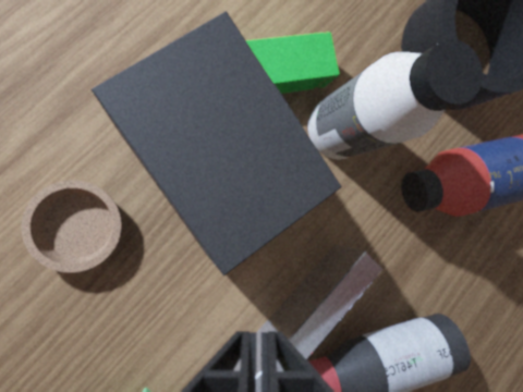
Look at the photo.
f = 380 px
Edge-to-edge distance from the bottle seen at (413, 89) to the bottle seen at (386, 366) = 12.9 cm
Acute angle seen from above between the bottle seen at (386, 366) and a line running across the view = 11 degrees
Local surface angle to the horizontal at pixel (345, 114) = 90 degrees
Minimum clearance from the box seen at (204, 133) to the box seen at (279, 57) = 1.2 cm
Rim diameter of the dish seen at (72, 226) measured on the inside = 4.8 cm
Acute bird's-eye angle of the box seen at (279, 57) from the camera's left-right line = 12 degrees
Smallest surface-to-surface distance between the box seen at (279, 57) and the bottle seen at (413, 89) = 0.8 cm
